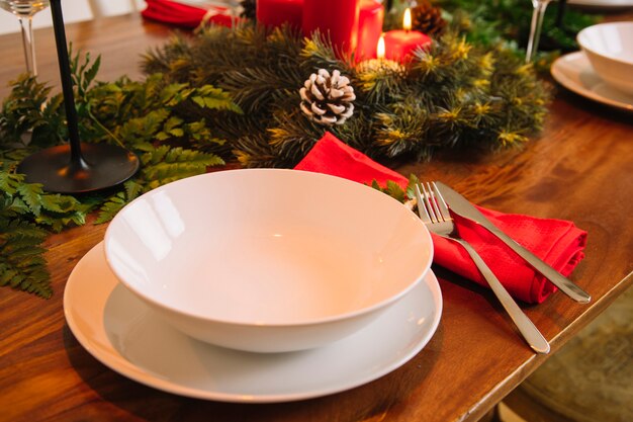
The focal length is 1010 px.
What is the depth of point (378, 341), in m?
0.660
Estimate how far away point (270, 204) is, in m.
0.762
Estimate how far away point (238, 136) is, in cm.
96.0
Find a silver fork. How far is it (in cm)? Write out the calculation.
Position in the image: (448, 231)
Opposite edges: (416, 186), (547, 352)
Size in the image = √((547 − 416)² + (352 − 186)²) = 211 px
Real size ≈ 16.7 cm
Distance = focal length × real size / size in the image = 1010 × 16.7 / 211 = 79.9 cm
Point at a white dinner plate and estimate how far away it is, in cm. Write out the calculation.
Position in the image: (228, 367)
Opposite edges: (70, 328), (413, 355)
Size in the image = √((413 − 70)² + (355 − 328)²) = 344 px
Real size ≈ 22.1 cm
Distance = focal length × real size / size in the image = 1010 × 22.1 / 344 = 64.9 cm
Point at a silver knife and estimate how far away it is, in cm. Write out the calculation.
Position in the image: (522, 251)
Opposite edges: (435, 182), (586, 302)
Size in the image = √((586 − 435)² + (302 − 182)²) = 193 px
Real size ≈ 14.8 cm
Distance = focal length × real size / size in the image = 1010 × 14.8 / 193 = 77.5 cm
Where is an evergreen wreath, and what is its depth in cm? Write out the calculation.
Position in the image: (381, 100)
Opposite edges: (145, 67), (545, 109)
Size in the image = √((545 − 145)² + (109 − 67)²) = 402 px
Real size ≈ 39.5 cm
Distance = focal length × real size / size in the image = 1010 × 39.5 / 402 = 99.2 cm
